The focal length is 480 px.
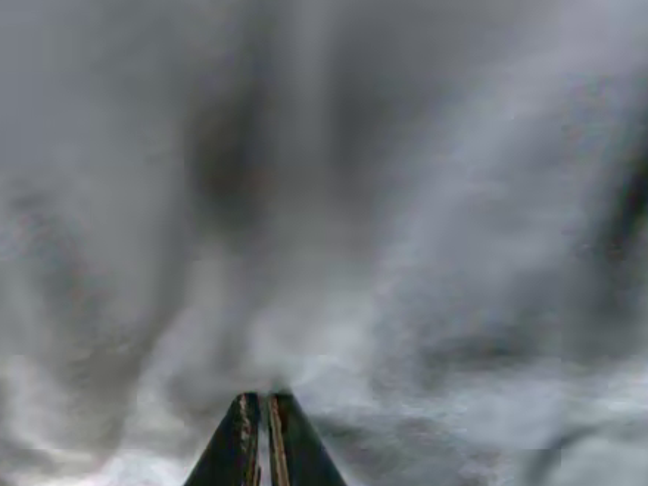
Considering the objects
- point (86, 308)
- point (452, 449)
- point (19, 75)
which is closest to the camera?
point (19, 75)

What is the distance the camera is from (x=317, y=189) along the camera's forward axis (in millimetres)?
67

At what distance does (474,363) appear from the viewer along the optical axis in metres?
0.086

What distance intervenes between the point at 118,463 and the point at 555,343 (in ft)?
0.292

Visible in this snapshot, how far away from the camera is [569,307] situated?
79 mm

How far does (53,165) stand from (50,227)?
0.011 metres

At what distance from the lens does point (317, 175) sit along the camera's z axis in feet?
0.216

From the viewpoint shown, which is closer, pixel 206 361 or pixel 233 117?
pixel 233 117

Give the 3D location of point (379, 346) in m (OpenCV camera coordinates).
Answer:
(0.009, 0.018, 0.083)

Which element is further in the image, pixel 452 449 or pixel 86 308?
pixel 452 449

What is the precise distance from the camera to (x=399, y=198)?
68 millimetres

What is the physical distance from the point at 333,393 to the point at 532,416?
0.123 feet

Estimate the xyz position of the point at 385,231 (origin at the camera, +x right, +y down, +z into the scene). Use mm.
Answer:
(9, -2, 71)

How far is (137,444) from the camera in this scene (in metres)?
0.095

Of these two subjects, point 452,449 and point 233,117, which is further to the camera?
point 452,449

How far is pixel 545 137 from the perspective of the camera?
64 mm

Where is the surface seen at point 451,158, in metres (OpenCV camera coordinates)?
(0.017, -0.011, 0.065)

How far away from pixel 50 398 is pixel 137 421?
0.69 inches

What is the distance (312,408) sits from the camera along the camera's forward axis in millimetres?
92

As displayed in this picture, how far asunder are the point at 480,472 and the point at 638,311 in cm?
4.6

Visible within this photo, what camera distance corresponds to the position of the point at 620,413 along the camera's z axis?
3.65 inches

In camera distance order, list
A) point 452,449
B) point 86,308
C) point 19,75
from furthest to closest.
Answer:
point 452,449 > point 86,308 > point 19,75
